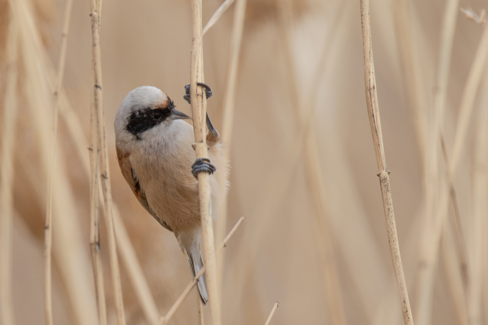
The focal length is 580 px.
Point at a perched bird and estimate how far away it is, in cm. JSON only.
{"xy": [167, 165], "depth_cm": 25.0}
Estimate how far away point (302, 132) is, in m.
0.28
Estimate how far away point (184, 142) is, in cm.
25.2
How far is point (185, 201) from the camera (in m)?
0.26
